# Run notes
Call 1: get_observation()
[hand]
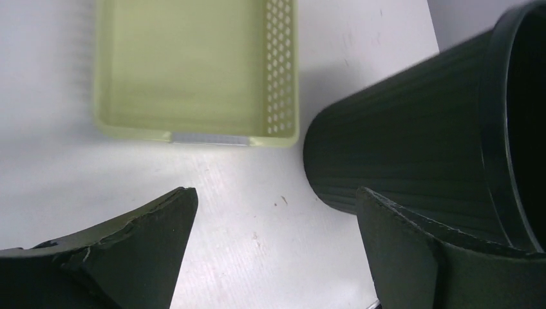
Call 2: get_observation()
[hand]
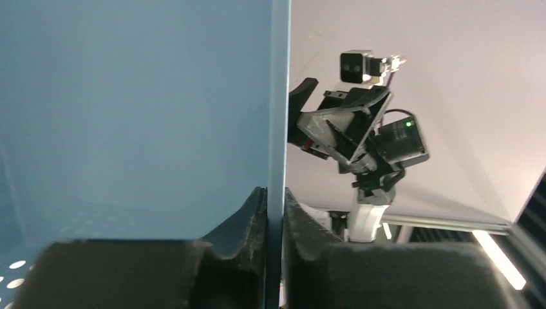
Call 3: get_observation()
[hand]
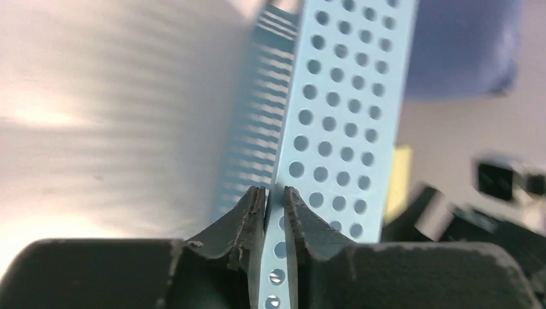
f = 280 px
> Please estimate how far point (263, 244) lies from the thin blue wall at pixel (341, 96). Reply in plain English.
Point (263, 244) and the thin blue wall at pixel (341, 96) are 9.0 cm apart.
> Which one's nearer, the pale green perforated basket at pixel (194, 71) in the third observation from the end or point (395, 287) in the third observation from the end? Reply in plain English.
In the depth comparison of the pale green perforated basket at pixel (194, 71) in the third observation from the end and point (395, 287) in the third observation from the end, the closer one is point (395, 287) in the third observation from the end.
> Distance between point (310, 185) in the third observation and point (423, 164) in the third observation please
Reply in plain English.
Point (310, 185) in the third observation and point (423, 164) in the third observation are 82.2 cm apart.
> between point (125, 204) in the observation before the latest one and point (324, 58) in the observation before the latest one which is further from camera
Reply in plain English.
For point (125, 204) in the observation before the latest one versus point (324, 58) in the observation before the latest one, the deeper object is point (324, 58) in the observation before the latest one.
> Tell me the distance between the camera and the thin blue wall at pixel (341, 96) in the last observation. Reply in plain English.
The distance between the lens and the thin blue wall at pixel (341, 96) in the last observation is 15.7 cm.
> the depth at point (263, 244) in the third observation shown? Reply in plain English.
In camera coordinates, point (263, 244) in the third observation shown has a depth of 13.8 cm.
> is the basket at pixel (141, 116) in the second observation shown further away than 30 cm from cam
no
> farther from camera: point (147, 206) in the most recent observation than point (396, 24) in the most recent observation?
yes
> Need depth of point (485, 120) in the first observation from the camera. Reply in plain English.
From the lens, point (485, 120) in the first observation is about 18.6 cm away.
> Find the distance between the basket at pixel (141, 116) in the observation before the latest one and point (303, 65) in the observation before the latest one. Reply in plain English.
Between the basket at pixel (141, 116) in the observation before the latest one and point (303, 65) in the observation before the latest one, the distance is 61.7 cm.
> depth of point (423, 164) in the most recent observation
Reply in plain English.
Point (423, 164) in the most recent observation lies at roughly 85.0 cm from the camera.
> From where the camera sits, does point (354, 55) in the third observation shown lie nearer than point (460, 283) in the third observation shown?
no
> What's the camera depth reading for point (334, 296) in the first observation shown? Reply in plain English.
Looking through the camera, point (334, 296) in the first observation shown is about 44.8 cm away.
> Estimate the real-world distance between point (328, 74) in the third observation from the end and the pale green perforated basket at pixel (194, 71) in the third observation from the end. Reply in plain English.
The straight-line distance between point (328, 74) in the third observation from the end and the pale green perforated basket at pixel (194, 71) in the third observation from the end is 22.0 cm.
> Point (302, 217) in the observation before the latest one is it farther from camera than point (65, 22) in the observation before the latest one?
no
